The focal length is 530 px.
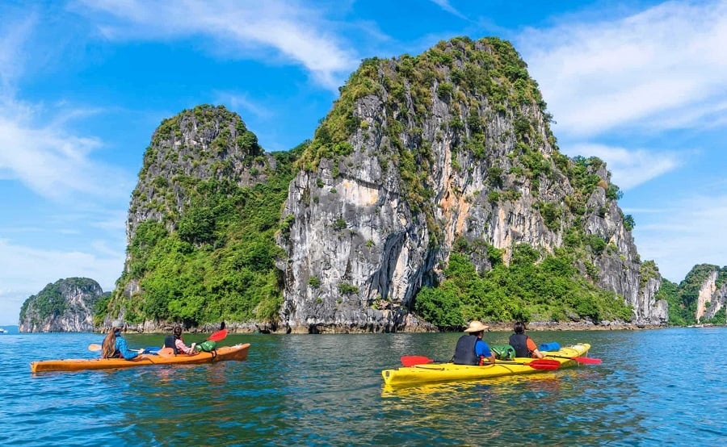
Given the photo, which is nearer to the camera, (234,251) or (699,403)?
(699,403)

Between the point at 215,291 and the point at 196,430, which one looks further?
the point at 215,291

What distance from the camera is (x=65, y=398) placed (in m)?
13.8

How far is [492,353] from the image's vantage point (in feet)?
53.8

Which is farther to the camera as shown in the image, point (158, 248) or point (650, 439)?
point (158, 248)

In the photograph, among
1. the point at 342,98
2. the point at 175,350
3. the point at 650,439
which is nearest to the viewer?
the point at 650,439

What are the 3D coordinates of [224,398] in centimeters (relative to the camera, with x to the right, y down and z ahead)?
(-356, 449, 1345)

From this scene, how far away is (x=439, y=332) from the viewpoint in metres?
56.3

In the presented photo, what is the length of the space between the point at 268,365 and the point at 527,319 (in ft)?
165

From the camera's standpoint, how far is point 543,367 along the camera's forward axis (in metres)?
17.2

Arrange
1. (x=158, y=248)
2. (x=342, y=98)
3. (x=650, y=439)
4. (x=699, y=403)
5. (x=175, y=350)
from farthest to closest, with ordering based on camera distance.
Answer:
(x=158, y=248) > (x=342, y=98) > (x=175, y=350) > (x=699, y=403) > (x=650, y=439)

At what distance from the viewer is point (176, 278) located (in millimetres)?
68625

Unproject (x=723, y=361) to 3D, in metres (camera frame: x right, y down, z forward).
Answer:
(16.71, 6.39, 24.44)

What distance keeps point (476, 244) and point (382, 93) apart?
2504 centimetres

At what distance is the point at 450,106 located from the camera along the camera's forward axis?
76500 millimetres

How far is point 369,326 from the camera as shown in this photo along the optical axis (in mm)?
51625

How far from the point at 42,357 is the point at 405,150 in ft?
147

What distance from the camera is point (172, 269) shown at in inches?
2822

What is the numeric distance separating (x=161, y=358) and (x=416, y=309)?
40466mm

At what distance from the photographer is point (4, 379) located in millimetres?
17922

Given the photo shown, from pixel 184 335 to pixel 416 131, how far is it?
122ft

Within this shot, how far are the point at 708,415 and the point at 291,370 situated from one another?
12874 millimetres

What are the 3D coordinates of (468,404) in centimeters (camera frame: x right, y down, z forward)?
(248, 430, 1248)
